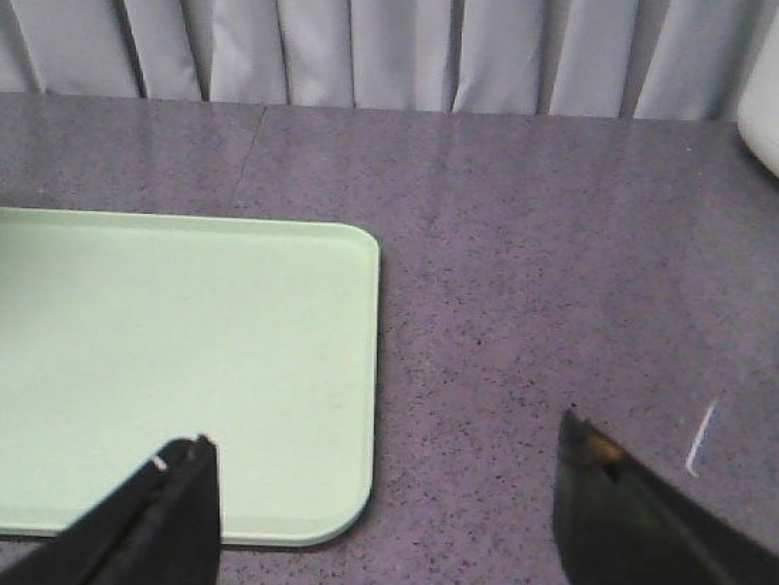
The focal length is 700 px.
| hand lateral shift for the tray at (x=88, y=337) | left by 175 mm |
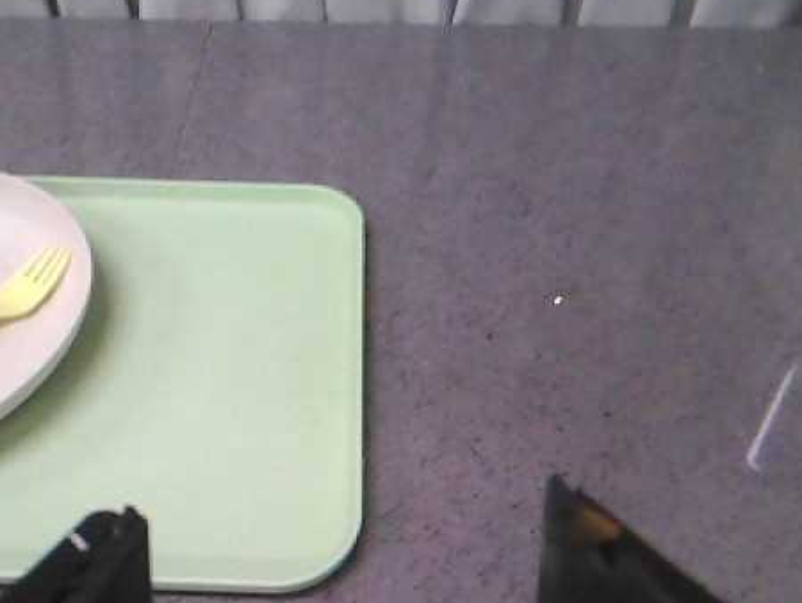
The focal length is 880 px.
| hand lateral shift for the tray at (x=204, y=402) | left by 60 mm |
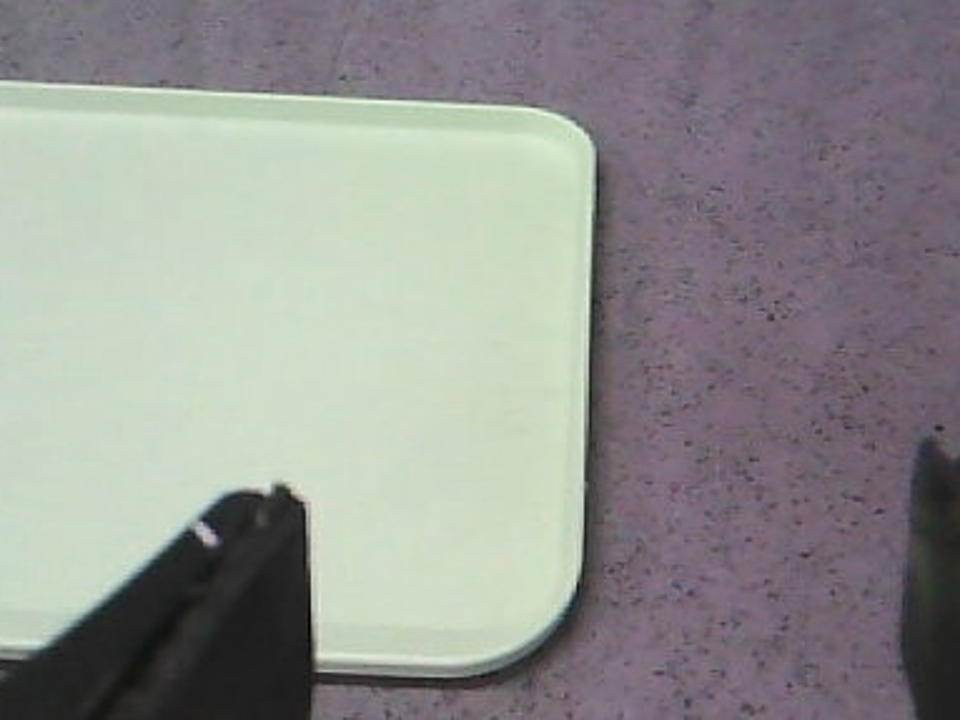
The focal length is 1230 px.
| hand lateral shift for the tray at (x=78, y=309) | left by 175 mm |
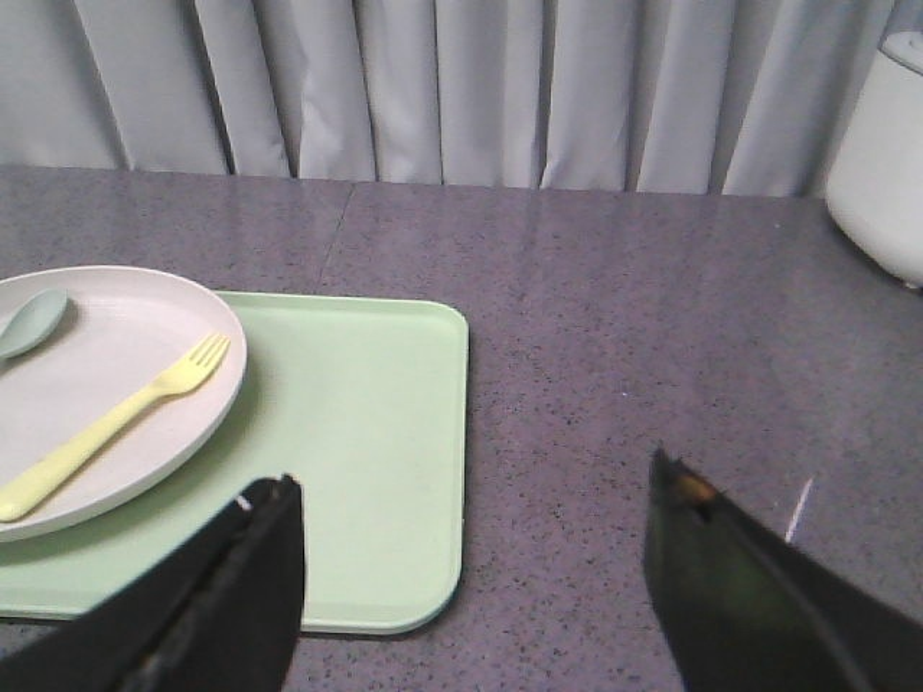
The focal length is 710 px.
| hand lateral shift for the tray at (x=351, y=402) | left by 71 mm |
